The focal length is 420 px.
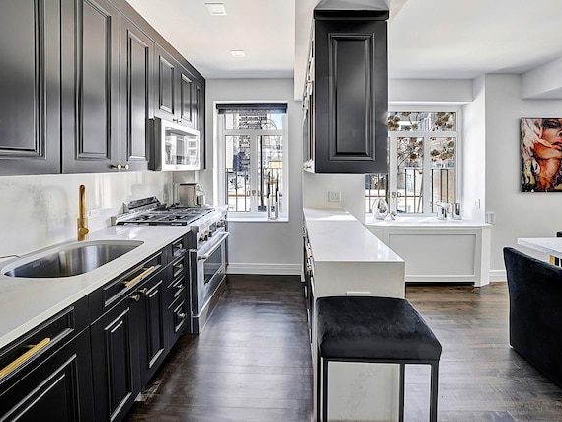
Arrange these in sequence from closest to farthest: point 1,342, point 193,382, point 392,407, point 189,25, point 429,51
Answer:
point 1,342 < point 392,407 < point 193,382 < point 189,25 < point 429,51

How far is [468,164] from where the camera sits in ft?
17.4

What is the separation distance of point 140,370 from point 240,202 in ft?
11.3

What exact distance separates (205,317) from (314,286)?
181 centimetres

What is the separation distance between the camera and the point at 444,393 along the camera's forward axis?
8.30 ft

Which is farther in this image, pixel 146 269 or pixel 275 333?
pixel 275 333

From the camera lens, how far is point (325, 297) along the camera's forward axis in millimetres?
2150

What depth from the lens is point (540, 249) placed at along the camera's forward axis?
303cm

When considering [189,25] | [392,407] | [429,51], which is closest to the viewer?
[392,407]

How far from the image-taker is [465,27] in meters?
3.40

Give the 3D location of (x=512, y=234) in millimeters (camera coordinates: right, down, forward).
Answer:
(2766, 284, 5014)

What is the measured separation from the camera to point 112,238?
2.71 m

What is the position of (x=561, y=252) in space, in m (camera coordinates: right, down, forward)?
(1.89, 0.28, 2.81)

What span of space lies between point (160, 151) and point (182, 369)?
5.30 ft

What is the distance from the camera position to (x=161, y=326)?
2.72 meters

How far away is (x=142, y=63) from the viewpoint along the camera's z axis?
306 cm

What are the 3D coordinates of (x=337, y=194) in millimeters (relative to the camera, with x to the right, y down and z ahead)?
(664, -198, 4979)

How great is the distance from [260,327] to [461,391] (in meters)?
1.67

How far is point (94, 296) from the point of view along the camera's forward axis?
1767 millimetres

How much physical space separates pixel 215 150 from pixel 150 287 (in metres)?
3.17

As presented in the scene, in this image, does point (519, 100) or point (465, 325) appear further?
point (519, 100)

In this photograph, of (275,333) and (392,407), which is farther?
(275,333)

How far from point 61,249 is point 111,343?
792 mm
